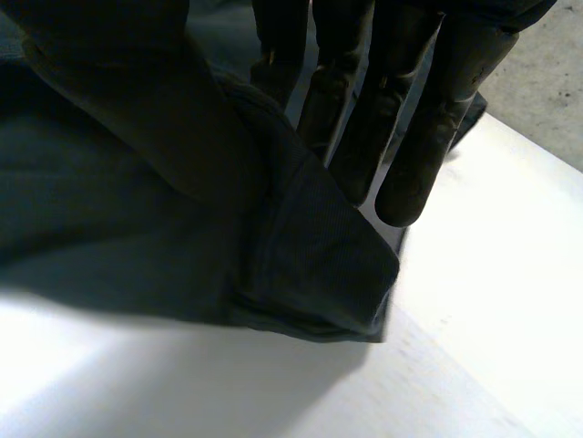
The surface at (508, 90) sits 0.577 metres from the camera.
The estimated distance from the surface at (518, 72) to the surface at (492, 130) is 0.128 metres.
Looking through the camera, the surface at (567, 141) is about 0.546 metres away.
The surface at (556, 143) sits 0.556 metres from the camera.
From where the picture was taken, the surface at (545, 174) is about 0.478 metres away.
The surface at (518, 72) lies at roughly 0.561 metres from the camera.
